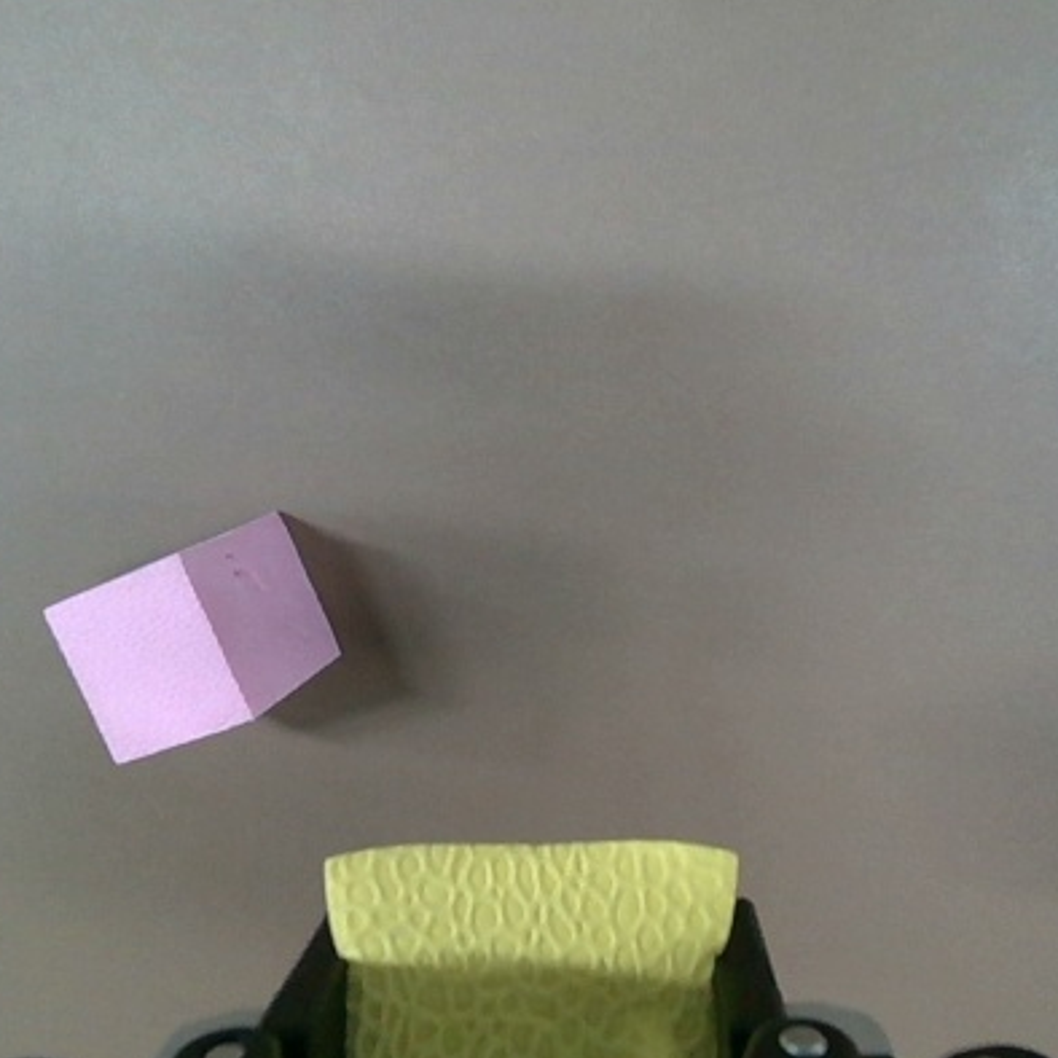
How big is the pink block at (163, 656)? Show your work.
Physical size ~ 8.5 cm
Opposite edges: (80, 692), (315, 593)
Size in the image = sqrt((315 - 80)**2 + (692 - 593)**2) = 255 px
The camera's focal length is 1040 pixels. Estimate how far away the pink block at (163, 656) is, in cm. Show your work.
Distance from the camera = focal length * physical size / size in the image = 1040 * 8.5 / 255 = 34.7 cm
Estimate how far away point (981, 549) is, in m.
0.335
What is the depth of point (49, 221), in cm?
38.2
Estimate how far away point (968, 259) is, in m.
0.314
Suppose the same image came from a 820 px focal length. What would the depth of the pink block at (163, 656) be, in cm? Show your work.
Distance from the camera = focal length * physical size / size in the image = 820 * 8.5 / 255 = 27.3 cm
